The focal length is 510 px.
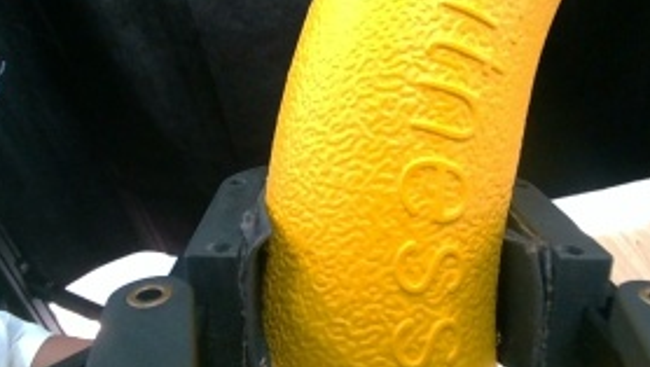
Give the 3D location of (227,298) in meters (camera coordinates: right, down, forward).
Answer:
(-0.014, 0.017, 0.076)

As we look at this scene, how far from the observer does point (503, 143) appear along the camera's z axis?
8.1cm

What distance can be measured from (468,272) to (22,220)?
5.017 feet

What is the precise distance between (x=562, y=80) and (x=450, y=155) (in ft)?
4.432

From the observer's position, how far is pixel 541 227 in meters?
0.082

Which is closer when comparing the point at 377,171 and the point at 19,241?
the point at 377,171

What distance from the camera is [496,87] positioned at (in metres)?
0.079

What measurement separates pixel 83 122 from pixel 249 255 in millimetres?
1310

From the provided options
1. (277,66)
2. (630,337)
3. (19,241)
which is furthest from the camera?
(19,241)

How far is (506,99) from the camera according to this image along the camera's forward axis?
8.0 cm

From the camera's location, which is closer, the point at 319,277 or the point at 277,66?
the point at 319,277

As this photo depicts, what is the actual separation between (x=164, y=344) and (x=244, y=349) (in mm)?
18

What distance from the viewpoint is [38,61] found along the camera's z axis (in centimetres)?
116.5

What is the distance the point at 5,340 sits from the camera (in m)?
0.476

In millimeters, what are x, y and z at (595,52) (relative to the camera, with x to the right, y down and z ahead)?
(672, -326, 1248)

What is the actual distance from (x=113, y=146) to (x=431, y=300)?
1.318 m

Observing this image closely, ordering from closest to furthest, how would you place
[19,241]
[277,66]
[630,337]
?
[630,337], [277,66], [19,241]

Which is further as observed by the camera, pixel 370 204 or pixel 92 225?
pixel 92 225

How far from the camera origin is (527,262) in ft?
0.258

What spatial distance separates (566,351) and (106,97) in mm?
1275

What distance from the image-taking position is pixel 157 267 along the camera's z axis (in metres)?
1.455

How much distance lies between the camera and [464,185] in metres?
0.078

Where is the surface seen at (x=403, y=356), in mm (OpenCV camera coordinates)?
(12, 26, 77)
